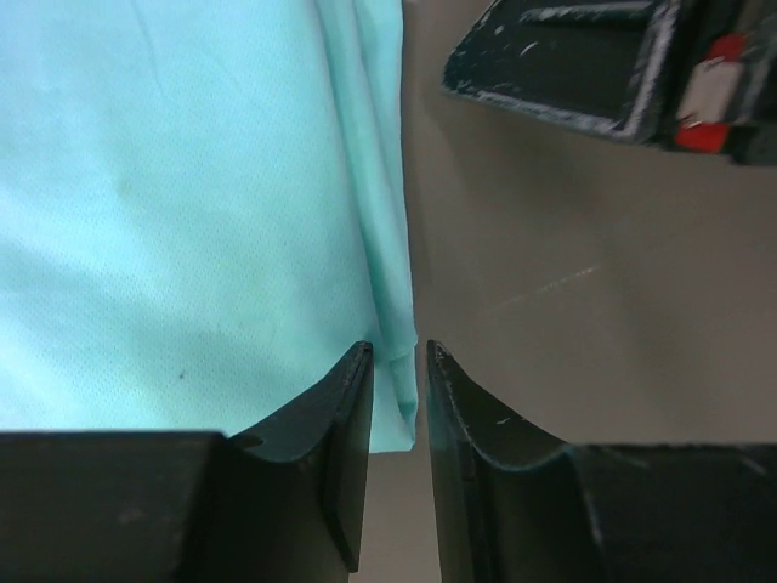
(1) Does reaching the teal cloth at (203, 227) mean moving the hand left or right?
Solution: left
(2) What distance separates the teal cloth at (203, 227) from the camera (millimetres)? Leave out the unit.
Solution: 152
